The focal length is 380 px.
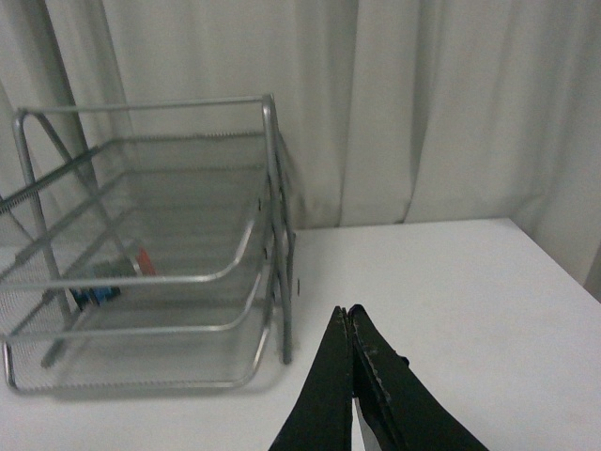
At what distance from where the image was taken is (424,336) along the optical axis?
442 millimetres

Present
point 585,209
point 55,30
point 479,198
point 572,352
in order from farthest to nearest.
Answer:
point 479,198 → point 585,209 → point 55,30 → point 572,352

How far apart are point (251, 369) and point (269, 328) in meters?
0.041

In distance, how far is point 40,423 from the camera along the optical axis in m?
0.372

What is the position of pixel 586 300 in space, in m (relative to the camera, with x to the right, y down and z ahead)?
(0.370, 0.091, 0.480)

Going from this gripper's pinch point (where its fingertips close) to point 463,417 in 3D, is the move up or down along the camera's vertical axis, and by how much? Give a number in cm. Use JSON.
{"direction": "down", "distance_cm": 15.5}

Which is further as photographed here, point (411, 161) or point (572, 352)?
point (411, 161)

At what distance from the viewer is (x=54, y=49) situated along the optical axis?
50.0 centimetres

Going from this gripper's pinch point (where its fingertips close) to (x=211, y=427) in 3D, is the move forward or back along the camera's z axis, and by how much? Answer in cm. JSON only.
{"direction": "forward", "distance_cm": 25.6}

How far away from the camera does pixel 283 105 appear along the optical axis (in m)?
0.543

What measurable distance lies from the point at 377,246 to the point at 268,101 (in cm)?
31.6

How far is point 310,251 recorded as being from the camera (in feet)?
2.016

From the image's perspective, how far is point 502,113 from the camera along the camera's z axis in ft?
1.838

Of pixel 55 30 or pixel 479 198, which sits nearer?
pixel 55 30

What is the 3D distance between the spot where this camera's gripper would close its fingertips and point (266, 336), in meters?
0.278

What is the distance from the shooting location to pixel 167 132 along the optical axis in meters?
0.558

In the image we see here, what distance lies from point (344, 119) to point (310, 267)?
0.753ft

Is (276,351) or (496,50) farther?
(496,50)

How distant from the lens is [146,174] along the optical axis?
1.931 ft

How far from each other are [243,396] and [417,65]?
0.486m

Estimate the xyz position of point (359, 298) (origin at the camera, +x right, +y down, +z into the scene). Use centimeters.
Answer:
(7.9, 9.3, 50.8)

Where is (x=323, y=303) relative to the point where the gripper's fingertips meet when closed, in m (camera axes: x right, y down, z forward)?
(0.022, 0.076, 0.400)

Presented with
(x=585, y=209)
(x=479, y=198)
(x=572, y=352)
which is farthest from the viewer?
(x=479, y=198)

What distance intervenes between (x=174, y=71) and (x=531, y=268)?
0.581 metres

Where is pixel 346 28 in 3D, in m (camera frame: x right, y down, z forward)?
(0.062, -0.270, 0.498)

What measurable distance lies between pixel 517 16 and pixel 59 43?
1.981 ft

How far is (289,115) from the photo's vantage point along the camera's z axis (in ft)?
1.805
